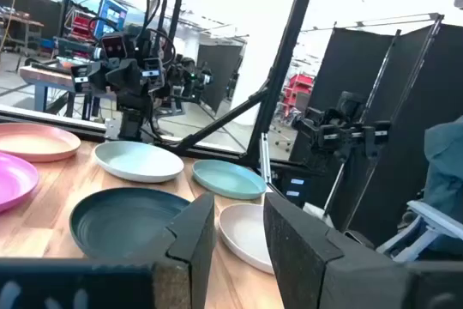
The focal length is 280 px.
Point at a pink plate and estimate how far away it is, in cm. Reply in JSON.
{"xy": [4, 175], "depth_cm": 45.4}
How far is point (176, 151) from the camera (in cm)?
77.6
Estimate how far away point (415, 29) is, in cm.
185.8
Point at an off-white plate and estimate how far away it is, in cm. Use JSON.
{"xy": [241, 218], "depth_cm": 52.4}
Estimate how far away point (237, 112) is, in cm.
77.6
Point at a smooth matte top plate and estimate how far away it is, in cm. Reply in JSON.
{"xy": [140, 162], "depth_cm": 65.2}
